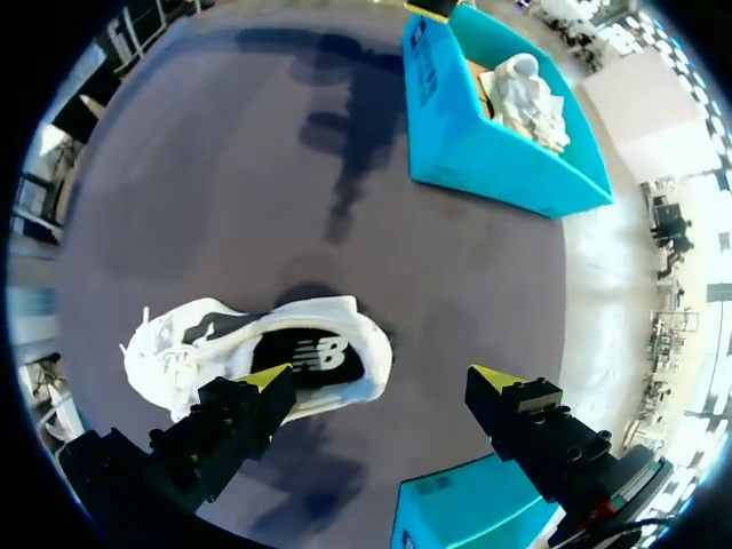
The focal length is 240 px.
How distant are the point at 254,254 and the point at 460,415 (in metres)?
0.329

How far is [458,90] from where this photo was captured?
0.162 m

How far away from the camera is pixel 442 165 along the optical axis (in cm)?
23.3

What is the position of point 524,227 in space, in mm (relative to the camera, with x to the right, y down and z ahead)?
(228, -87, 331)

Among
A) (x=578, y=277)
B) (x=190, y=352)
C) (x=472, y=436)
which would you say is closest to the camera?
(x=190, y=352)

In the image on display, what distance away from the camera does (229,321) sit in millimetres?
167

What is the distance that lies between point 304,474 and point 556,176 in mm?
476

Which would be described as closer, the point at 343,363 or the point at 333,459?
the point at 343,363

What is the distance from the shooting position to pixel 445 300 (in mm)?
283

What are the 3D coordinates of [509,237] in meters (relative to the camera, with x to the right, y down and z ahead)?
(0.190, -0.065, 0.320)

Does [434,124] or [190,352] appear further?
[434,124]

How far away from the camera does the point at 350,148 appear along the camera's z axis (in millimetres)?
258

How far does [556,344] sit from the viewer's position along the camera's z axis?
13.79 inches

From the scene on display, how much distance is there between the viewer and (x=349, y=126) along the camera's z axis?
0.848 ft

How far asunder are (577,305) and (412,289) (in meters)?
0.386

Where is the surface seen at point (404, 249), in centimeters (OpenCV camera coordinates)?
(2.5, -3.5, 27.1)

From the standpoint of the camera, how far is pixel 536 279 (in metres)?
0.335

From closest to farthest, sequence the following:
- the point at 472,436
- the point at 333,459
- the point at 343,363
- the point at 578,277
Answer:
the point at 343,363 < the point at 333,459 < the point at 472,436 < the point at 578,277

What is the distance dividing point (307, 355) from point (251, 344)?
60 millimetres

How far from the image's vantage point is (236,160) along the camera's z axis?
21.9cm

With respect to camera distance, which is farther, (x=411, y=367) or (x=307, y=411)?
(x=411, y=367)

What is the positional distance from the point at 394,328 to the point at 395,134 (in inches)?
9.69

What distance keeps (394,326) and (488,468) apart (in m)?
0.291
